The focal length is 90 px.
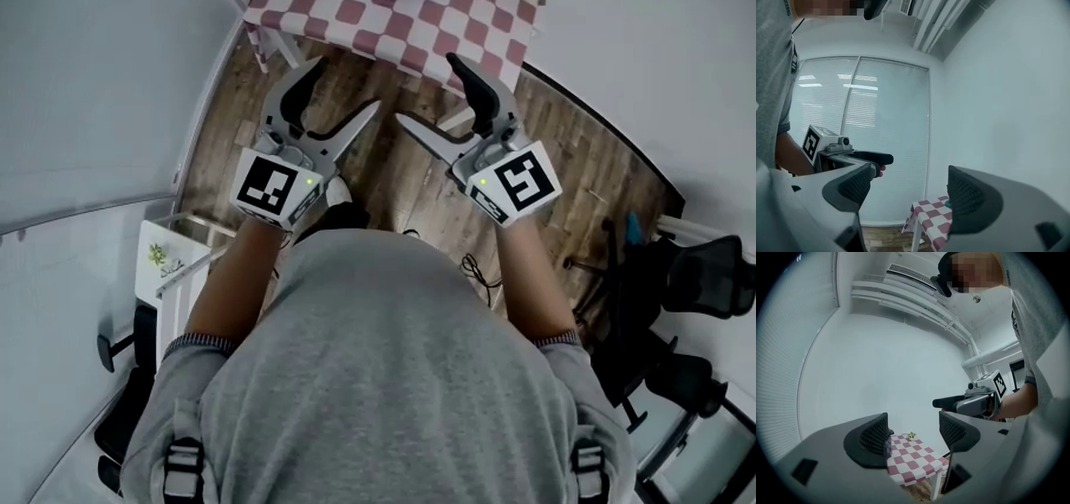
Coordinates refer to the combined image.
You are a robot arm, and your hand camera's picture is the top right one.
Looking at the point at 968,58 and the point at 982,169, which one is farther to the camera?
the point at 968,58

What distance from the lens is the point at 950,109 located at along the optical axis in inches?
47.97

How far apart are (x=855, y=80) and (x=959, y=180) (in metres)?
1.36

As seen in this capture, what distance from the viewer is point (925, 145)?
114.6cm

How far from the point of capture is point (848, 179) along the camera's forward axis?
5.0cm

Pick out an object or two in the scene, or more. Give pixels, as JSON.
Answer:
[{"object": "table", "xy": [933, 214]}]

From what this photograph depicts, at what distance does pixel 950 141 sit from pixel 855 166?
1255 millimetres

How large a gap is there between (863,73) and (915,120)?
0.95 meters

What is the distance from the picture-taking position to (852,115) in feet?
3.08

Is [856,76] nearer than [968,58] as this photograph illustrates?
No

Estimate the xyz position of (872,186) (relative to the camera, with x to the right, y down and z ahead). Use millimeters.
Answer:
(-472, 717, 905)

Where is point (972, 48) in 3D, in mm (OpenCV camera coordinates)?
(725, -903, 779)

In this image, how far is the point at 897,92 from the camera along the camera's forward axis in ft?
3.68

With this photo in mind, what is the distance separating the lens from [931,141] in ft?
3.79

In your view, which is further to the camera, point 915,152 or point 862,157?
point 915,152

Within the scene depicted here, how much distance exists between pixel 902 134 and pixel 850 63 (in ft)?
4.12

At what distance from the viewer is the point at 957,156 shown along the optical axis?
102.5 cm

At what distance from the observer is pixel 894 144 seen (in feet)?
3.42
